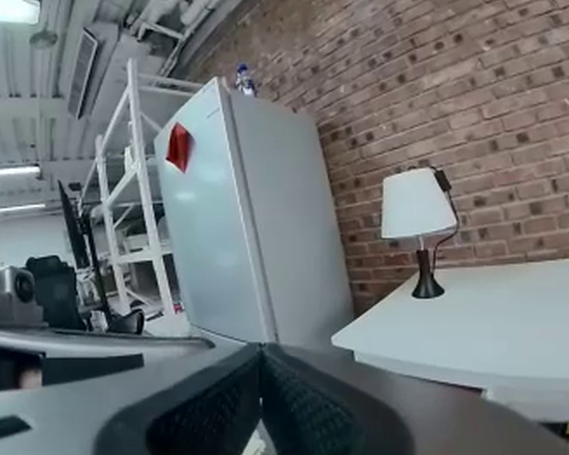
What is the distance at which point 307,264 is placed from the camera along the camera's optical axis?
979 millimetres

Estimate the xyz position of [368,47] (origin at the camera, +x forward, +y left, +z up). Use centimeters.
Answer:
(100.9, -38.9, 79.3)

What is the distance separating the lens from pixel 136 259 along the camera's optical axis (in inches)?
51.75

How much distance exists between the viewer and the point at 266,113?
0.921 m

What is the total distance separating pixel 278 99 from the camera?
138.8 centimetres

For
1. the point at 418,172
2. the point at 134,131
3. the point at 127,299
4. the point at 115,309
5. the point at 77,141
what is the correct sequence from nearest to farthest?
the point at 418,172
the point at 134,131
the point at 127,299
the point at 115,309
the point at 77,141

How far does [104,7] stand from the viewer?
1.409 m

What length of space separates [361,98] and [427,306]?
89.2cm

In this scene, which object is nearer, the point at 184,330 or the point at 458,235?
the point at 458,235

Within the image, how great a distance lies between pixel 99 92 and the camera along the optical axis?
2.001m

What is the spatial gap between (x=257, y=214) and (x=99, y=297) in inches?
90.91

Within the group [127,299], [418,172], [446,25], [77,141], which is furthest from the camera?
[77,141]

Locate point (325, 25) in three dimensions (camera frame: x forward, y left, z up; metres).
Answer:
(1.114, -0.223, 1.011)

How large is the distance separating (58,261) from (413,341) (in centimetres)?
267.2

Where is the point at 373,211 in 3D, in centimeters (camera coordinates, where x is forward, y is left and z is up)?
(113.6, -39.6, 7.1)

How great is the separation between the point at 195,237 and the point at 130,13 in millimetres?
2124

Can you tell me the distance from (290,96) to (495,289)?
49.46 inches

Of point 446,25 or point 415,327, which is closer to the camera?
point 415,327

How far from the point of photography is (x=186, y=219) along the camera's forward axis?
0.976 meters

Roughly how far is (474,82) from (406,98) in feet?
0.881

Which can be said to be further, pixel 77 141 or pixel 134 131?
pixel 77 141

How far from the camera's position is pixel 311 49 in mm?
1195

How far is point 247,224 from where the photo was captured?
774mm
